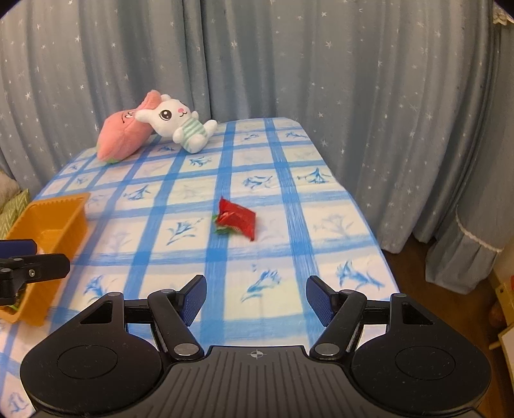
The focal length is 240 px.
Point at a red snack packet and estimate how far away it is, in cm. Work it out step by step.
Location: (237, 219)
Edge pixels: (218, 210), (255, 227)
Size in pixels = √((255 − 218)² + (227 − 210)²) = 41 px
Actual size ≈ 5.7 cm
Distance = focal length × actual size / size in pixels = 240 × 5.7 / 41 = 33.4 cm
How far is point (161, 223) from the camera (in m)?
0.376
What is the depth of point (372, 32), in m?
0.574
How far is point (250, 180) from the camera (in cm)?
44.5
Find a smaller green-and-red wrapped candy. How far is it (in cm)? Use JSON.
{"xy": [221, 229], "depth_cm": 34.9}
